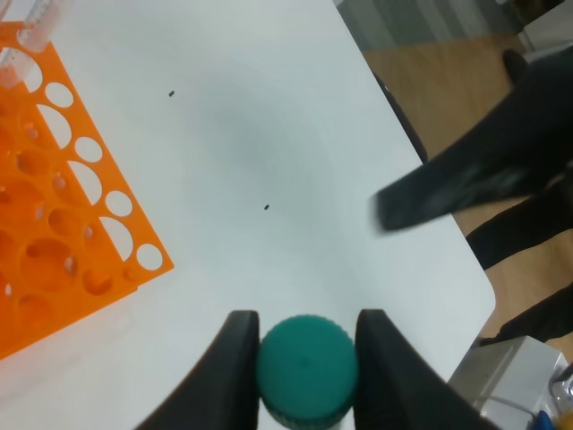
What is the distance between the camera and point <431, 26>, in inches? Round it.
115 inches
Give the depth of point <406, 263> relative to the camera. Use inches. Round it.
23 inches
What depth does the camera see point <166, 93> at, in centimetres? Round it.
44 centimetres
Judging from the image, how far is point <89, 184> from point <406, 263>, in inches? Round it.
14 inches
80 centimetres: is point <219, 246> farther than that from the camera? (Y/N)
N
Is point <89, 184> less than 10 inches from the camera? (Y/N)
N
